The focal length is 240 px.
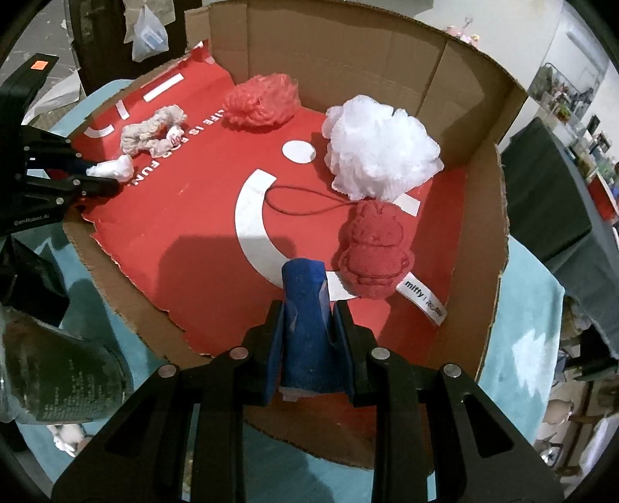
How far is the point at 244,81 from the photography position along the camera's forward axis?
0.252 m

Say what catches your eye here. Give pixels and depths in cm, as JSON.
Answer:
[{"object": "blue roll", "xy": [305, 310], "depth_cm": 11.3}]

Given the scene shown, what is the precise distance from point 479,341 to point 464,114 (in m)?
0.195

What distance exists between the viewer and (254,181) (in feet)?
0.607

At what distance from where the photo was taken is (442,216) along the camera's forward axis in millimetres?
178

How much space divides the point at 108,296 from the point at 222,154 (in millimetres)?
156

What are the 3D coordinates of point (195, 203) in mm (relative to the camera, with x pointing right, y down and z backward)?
(-88, -34, -170)

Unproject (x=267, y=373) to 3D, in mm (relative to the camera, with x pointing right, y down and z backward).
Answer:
(-13, 41, -69)

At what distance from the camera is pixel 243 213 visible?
0.170 metres

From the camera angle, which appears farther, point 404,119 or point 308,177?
point 308,177

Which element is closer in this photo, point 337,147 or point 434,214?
point 337,147

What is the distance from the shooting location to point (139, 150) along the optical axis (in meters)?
0.190

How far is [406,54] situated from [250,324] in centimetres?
24.8

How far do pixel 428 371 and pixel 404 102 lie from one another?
22.4cm

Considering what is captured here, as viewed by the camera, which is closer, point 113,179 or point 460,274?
point 460,274

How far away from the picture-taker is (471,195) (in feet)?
0.517

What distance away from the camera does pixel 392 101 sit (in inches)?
7.60

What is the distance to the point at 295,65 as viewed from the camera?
209mm
